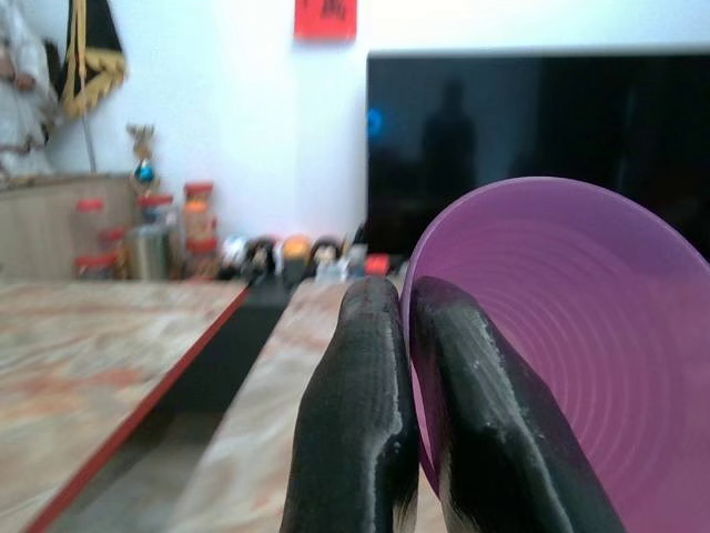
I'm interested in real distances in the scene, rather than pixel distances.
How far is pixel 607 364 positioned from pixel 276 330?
1.783 ft

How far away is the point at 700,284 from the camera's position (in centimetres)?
10.9

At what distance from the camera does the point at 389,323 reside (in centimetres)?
7.3

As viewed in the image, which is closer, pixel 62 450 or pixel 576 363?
pixel 576 363

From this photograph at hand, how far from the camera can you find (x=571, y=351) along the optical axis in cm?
13.7

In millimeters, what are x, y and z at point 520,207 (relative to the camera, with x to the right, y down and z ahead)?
(44, -14, 117)

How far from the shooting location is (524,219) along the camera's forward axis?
0.403ft

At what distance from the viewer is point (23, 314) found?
2.494ft

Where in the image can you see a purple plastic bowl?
(554, 332)

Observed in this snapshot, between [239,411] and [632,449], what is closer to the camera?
[632,449]

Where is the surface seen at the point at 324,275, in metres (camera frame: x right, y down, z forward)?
(-0.074, 0.037, 1.162)

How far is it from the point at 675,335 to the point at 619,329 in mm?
14

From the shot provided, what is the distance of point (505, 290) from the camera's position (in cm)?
14.2

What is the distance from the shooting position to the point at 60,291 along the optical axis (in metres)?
0.86

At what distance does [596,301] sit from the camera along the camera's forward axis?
13.1 centimetres

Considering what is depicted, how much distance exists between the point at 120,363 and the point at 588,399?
550mm

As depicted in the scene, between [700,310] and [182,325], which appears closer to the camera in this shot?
[700,310]
